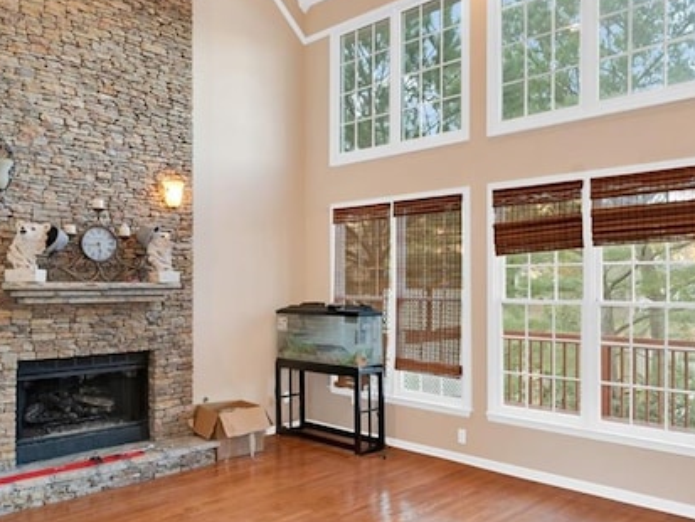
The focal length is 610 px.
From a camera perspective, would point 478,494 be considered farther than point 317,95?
No

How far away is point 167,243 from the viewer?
5.49 m

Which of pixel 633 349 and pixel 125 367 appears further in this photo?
pixel 125 367

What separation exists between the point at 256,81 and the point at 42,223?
254cm

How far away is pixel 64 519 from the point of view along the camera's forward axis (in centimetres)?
417

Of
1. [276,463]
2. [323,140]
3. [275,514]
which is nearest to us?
[275,514]

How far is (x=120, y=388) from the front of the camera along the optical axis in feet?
18.4

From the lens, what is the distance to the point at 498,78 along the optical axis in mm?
5030

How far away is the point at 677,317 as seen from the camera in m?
3.98

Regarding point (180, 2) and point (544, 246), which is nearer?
point (544, 246)

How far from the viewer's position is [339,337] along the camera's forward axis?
5770mm

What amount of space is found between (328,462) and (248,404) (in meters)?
1.10

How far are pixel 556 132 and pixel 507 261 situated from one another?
3.60 feet

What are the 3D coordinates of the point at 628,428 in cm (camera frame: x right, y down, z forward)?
(199, 119, 414)

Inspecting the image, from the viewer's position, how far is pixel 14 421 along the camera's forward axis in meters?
4.84

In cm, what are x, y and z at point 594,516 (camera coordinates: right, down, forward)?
(163, 168, 385)

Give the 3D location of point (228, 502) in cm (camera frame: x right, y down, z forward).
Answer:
(-83, 170, 439)

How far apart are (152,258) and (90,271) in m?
0.49

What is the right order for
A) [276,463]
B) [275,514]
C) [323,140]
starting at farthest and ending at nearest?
[323,140] > [276,463] > [275,514]

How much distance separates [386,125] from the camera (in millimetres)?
6054

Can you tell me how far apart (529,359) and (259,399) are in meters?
2.85

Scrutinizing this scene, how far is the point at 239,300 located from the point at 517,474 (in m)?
3.12

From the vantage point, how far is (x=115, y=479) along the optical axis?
4.81 meters
